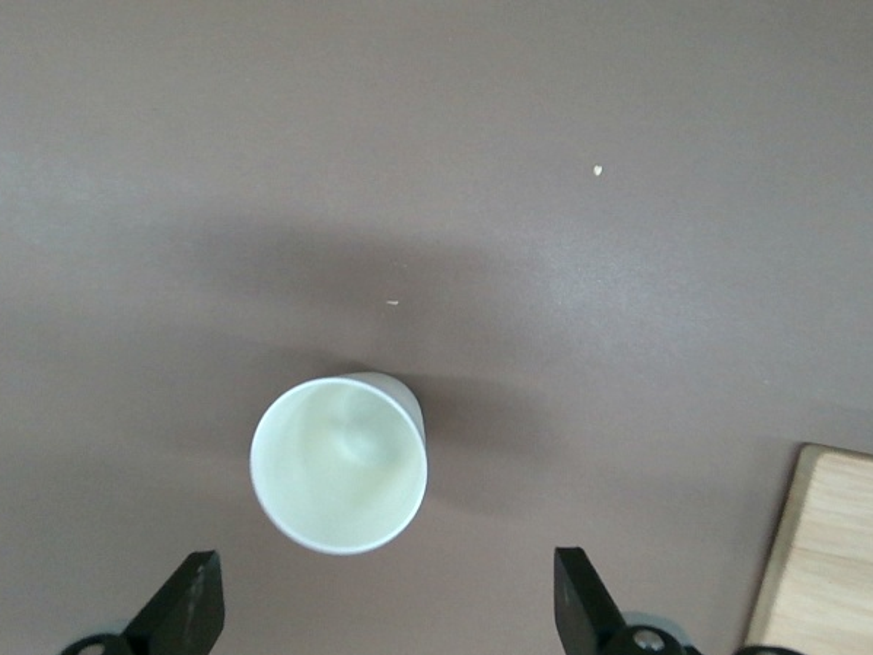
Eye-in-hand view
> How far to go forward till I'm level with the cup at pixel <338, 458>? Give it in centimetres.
14.9cm
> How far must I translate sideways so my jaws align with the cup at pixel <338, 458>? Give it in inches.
left 1.4in
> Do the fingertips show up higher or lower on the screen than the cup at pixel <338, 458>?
lower
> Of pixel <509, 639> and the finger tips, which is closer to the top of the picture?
the finger tips
